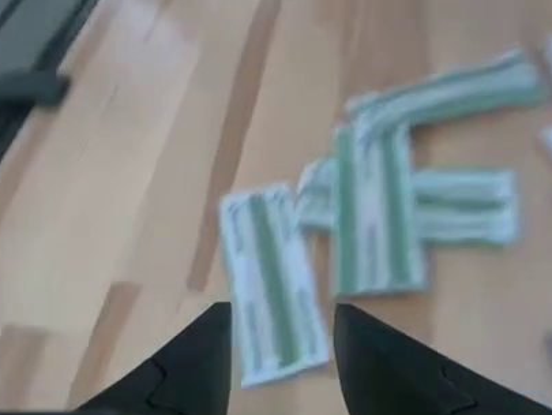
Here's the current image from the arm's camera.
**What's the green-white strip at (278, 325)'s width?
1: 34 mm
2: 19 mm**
1

